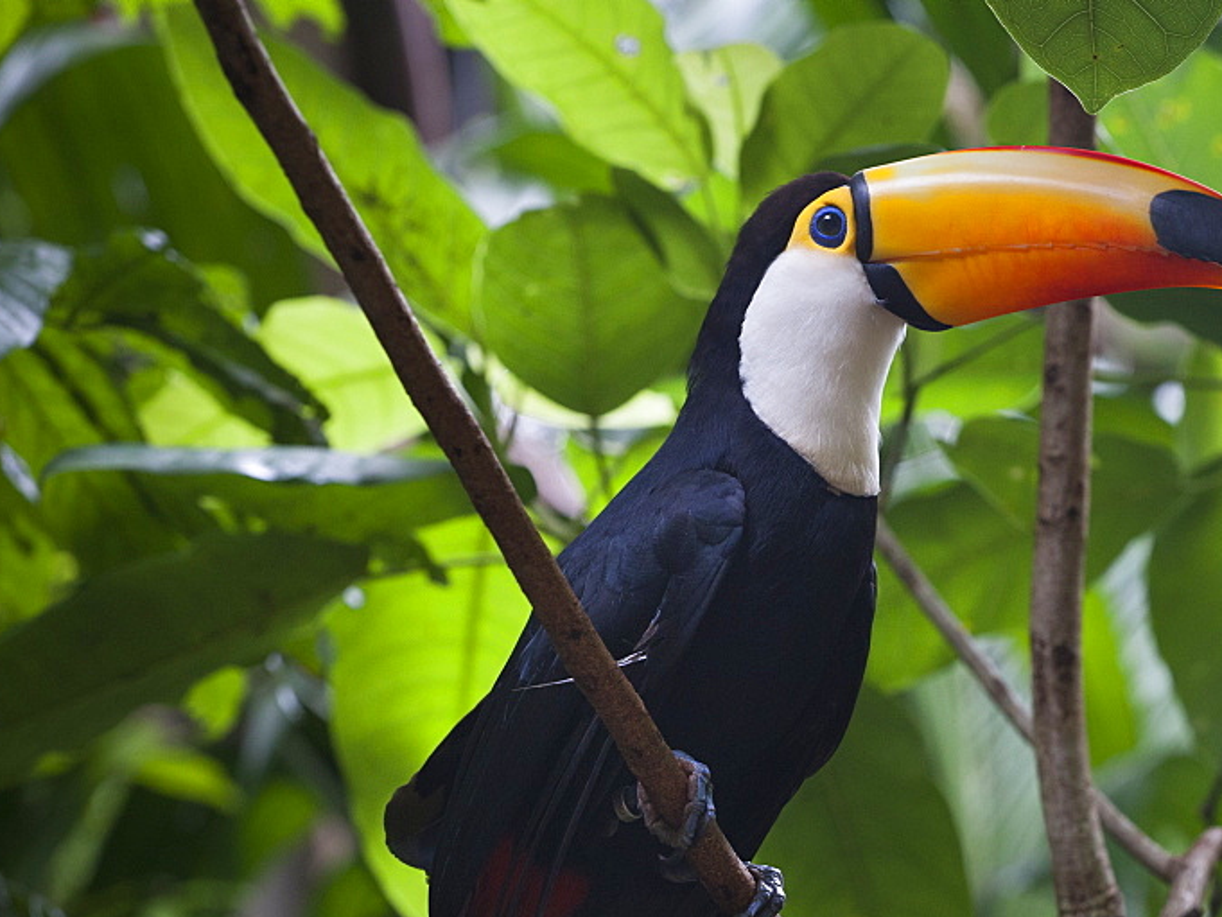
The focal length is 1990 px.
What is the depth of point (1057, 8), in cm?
71.1
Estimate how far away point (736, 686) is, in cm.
84.9
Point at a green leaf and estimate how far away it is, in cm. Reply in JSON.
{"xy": [289, 487], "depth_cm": 99.5}
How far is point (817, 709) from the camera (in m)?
0.86
